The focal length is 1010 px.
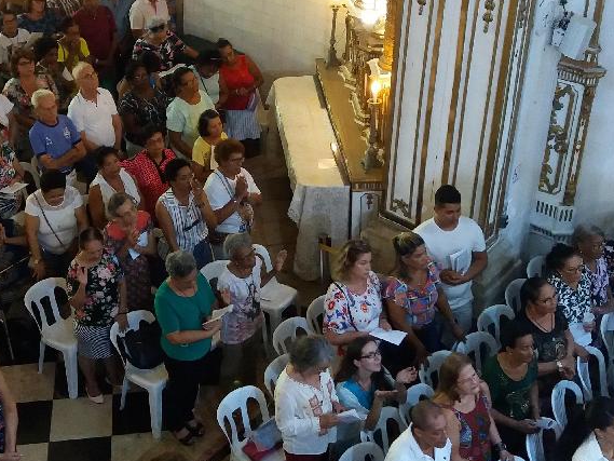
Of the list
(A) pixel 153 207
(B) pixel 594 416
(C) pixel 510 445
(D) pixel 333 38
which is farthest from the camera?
(D) pixel 333 38

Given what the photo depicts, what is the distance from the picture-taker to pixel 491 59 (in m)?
5.70

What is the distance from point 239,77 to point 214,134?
1.56m

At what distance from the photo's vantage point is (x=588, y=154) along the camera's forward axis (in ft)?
21.1

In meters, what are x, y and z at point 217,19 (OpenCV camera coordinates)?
(-0.85, -2.00, 9.47)

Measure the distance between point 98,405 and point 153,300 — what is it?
70cm

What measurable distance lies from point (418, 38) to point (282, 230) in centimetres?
226

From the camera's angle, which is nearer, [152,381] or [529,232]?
[152,381]

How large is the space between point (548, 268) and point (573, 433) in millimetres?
1239

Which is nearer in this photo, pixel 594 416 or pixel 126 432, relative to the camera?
pixel 594 416

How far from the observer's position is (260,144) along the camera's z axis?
8.58 meters

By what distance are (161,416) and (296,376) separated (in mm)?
1320

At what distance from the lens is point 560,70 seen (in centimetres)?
615

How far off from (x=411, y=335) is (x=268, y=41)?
4283 millimetres

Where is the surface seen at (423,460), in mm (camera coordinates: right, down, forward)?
(484, 964, 4325)

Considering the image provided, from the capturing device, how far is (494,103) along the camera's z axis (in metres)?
5.83

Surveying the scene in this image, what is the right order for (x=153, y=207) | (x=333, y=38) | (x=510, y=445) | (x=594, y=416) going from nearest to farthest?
(x=594, y=416) → (x=510, y=445) → (x=153, y=207) → (x=333, y=38)

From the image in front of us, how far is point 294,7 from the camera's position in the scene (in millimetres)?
8722

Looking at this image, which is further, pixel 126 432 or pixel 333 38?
pixel 333 38

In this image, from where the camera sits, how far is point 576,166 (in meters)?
6.45

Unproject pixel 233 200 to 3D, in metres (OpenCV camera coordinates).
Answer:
(-0.45, -0.19, 6.17)

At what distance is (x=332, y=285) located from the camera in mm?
5376

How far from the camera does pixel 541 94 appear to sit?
20.2ft
